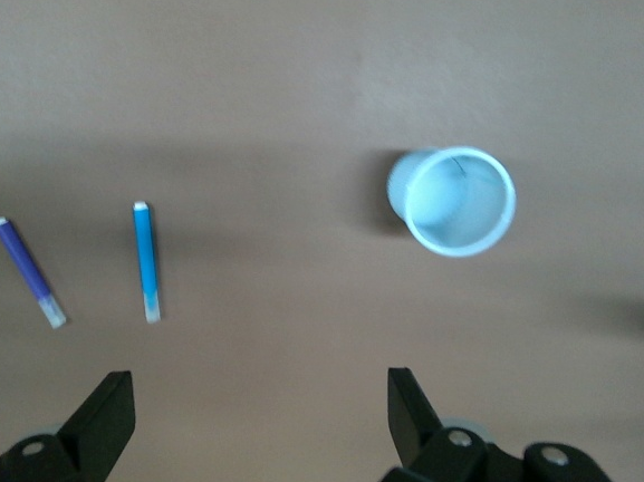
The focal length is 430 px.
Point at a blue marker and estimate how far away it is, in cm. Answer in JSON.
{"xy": [5, 229], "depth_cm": 45.7}
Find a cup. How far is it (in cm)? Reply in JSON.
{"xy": [451, 194], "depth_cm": 44.4}
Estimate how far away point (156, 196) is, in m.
0.458
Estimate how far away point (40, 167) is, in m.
0.454
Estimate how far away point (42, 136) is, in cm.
44.7
